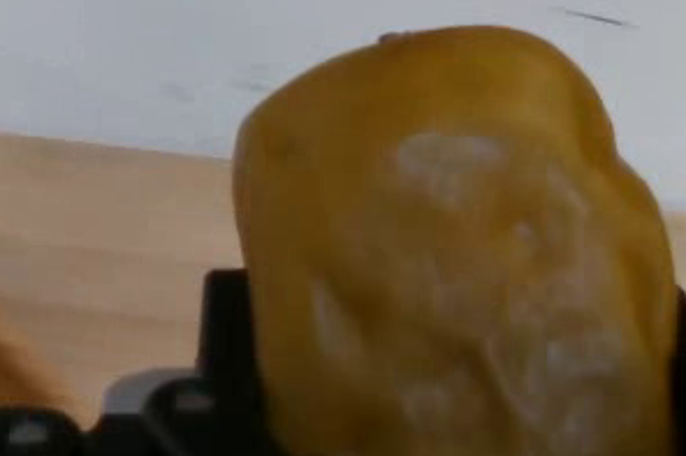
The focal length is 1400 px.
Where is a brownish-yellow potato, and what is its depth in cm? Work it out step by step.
Pixel: (457, 251)
Edge pixels: (255, 334), (672, 270)
Apparent size = sqrt((672 - 255)^2 + (334 - 270)^2) = 422 px
Physical size: about 4.4 cm
Distance = focal length * physical size / apparent size = 1400 * 4.4 / 422 = 14.6 cm
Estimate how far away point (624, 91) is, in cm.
55.8
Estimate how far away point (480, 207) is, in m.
0.142
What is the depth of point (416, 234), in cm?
14.1
